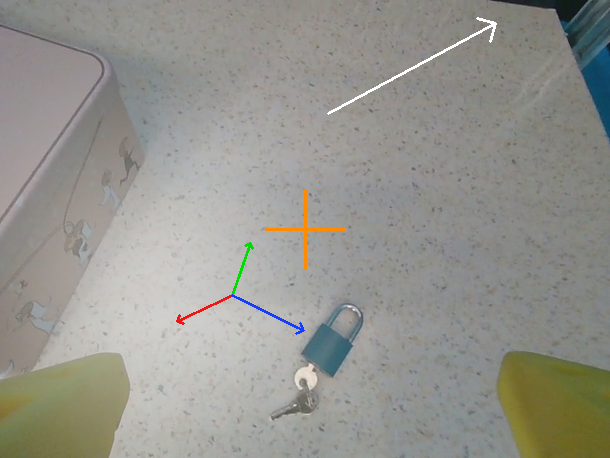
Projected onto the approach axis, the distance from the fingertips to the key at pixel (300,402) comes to 4 inches.
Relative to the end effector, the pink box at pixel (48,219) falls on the left.
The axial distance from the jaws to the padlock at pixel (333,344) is 4 inches.
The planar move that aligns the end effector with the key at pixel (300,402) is 0 inches to the left and 5 inches down.
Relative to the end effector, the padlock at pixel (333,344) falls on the right.
